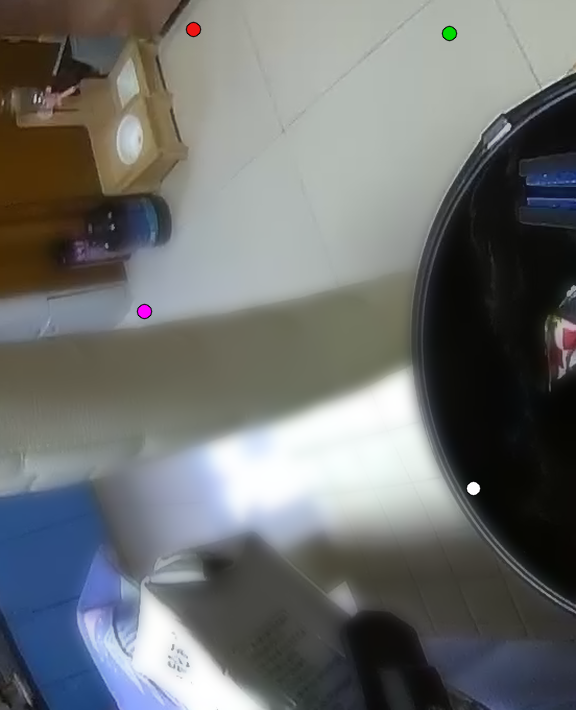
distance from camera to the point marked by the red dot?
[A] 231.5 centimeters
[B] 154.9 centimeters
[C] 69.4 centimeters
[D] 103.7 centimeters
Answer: [B]
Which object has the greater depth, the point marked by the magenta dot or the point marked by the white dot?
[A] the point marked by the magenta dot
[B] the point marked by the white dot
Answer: [A]
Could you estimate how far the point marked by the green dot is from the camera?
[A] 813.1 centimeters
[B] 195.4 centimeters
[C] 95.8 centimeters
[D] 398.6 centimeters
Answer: [C]
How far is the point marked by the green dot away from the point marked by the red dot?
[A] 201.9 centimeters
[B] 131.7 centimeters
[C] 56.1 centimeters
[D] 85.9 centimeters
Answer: [D]
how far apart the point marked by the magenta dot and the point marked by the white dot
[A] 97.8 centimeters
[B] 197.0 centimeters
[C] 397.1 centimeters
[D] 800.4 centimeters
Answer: [B]
